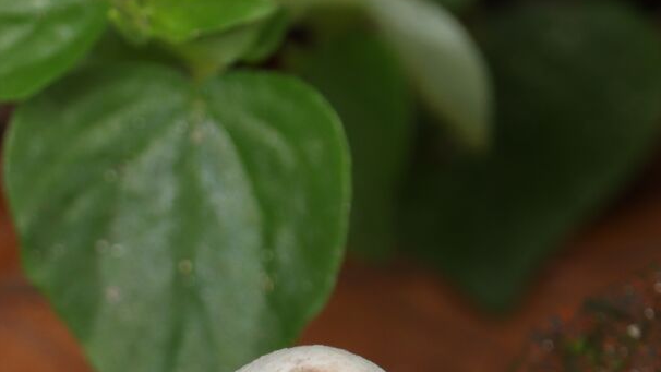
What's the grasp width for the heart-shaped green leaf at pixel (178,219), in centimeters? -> 3.2 cm
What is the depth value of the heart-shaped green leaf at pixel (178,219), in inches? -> 8.5 in
